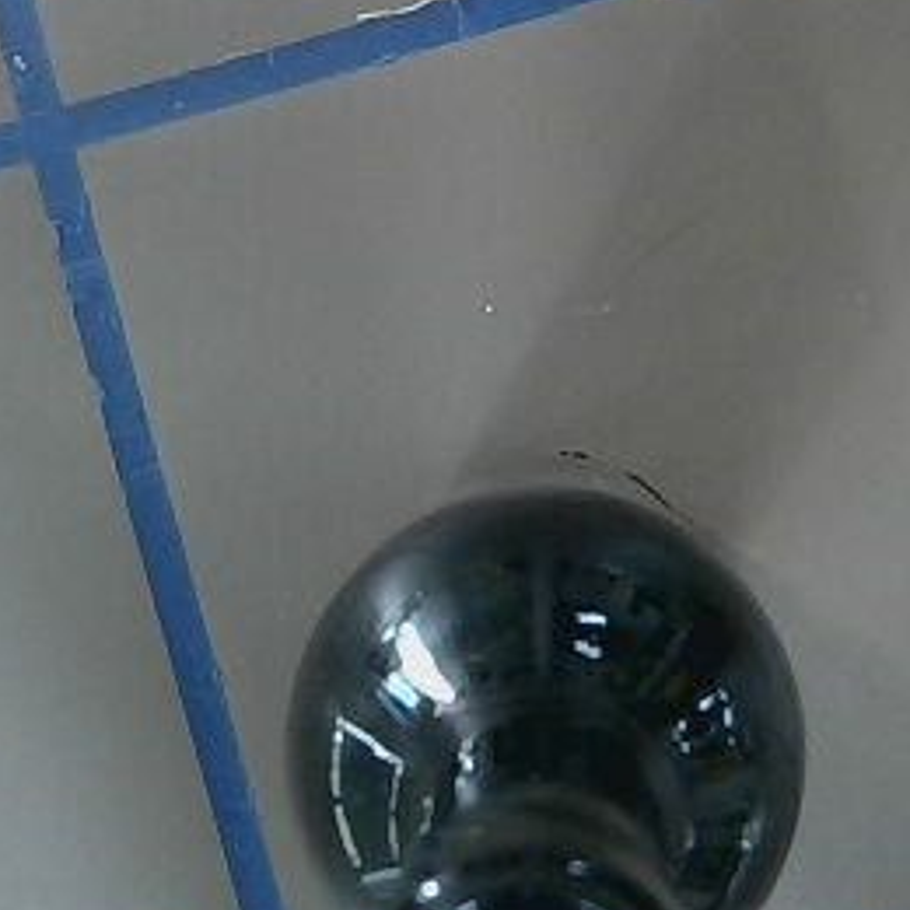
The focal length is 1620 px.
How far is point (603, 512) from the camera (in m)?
0.227
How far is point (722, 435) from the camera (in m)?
0.370
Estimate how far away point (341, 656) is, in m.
0.218
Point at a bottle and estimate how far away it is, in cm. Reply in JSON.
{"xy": [544, 701], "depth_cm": 19.0}
